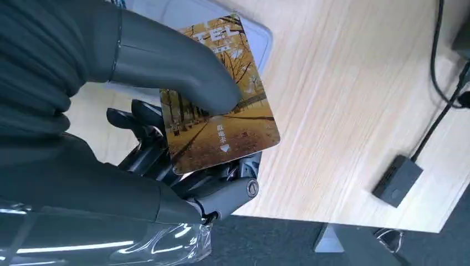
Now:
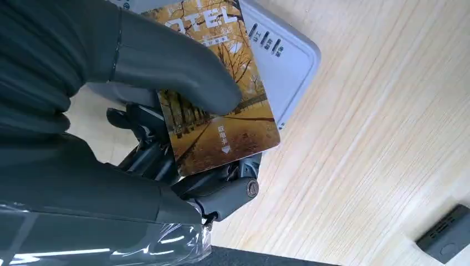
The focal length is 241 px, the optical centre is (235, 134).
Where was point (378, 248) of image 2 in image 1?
[342, 203]
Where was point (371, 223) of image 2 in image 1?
[333, 179]
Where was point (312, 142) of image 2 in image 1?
[274, 110]
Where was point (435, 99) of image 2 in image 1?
[363, 67]
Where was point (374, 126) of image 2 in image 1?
[321, 93]
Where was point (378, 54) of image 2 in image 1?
[314, 33]
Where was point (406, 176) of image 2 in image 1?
[353, 134]
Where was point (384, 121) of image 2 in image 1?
[328, 88]
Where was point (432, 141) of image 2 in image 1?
[367, 102]
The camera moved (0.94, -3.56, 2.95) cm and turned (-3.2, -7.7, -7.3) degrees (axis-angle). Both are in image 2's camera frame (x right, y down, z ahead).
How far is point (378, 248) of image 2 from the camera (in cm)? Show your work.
Same point in image 1: (342, 203)
Lens distortion: small
Without the rotation = (342, 203) rotated by (3.2, 7.7, 7.3) degrees = (372, 209)
Shift in y = 209 - 248 = -39 px
Pixels from centre = 209 - 134 = 75 px
Depth = (focal length * move down - pixels from centre * move ahead) / shift = (241 * (-3.56) - 75 * 2.95) / (-39) = (-857.96 - 221.25) / (-39) = -1079.21 / (-39) = 27.7 cm
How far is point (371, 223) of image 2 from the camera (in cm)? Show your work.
Same point in image 1: (333, 179)
Lens distortion: small
Without the rotation = (333, 179) rotated by (3.2, 7.7, 7.3) degrees = (366, 183)
Shift in y = 183 - 223 = -40 px
Pixels from centre = 183 - 134 = 49 px
Depth = (focal length * move down - pixels from centre * move ahead) / shift = (241 * (-3.56) - 49 * 2.95) / (-40) = (-857.96 - 144.55) / (-40) = -1002.51 / (-40) = 25.1 cm
